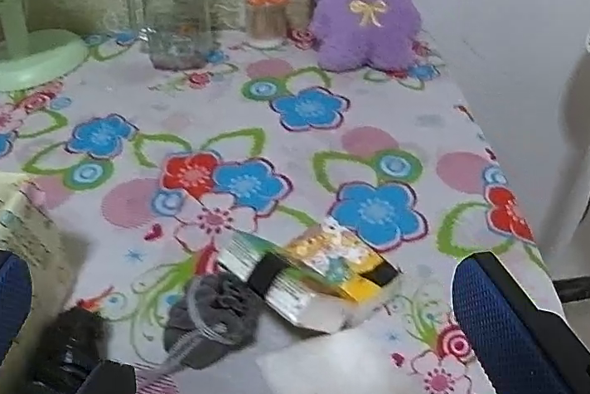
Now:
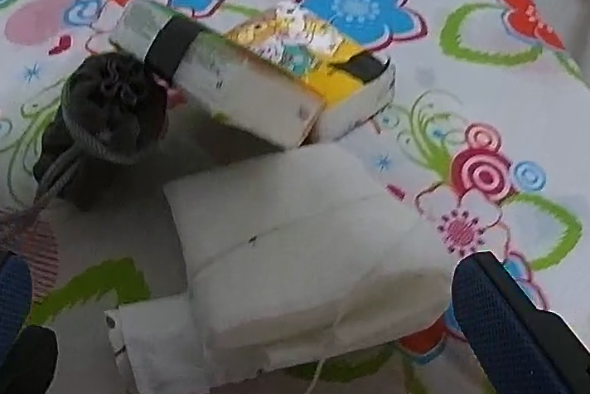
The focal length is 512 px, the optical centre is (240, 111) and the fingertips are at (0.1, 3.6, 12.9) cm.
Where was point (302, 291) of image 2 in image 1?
out of view
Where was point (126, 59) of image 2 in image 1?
[233, 279]
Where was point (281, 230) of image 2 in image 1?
[331, 385]
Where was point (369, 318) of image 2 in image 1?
out of view
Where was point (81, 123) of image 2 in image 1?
[203, 319]
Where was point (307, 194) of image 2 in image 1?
[346, 363]
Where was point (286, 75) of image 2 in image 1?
[334, 289]
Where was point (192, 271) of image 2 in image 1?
out of view
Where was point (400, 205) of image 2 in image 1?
[401, 366]
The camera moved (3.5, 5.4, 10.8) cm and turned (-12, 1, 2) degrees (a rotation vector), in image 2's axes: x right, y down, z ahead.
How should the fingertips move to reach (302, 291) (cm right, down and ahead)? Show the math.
In image 1: out of view, so can't triangulate
Depth ≈ 12.3 cm
Right of the camera ≈ 1.6 cm
Down from the camera ≈ 4.6 cm
From the fingertips = (right, down, depth) - fingertips = (1.6, 4.6, 12.3) - (0.1, 3.6, 12.9) = (1.5, 1.0, -0.6) cm
Is that point where the fingertips would close? yes
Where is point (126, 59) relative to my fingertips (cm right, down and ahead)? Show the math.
In image 1: (233, 279)
Lens distortion: too large to triangulate
Depth ≈ 18.7 cm
Right of the camera = (x - centre x) · depth / focal length = (126 - 240) · 18.7 / 512 = -4.2 cm
Down from the camera = (y - centre y) · depth / focal length = (59 - 111) · 18.7 / 512 = -1.9 cm
From the fingertips = (right, down, depth) - fingertips = (-4.2, -1.9, 18.7) - (0.1, 3.6, 12.9) = (-4.3, -5.5, 5.8) cm
Is that point where the fingertips would close? no
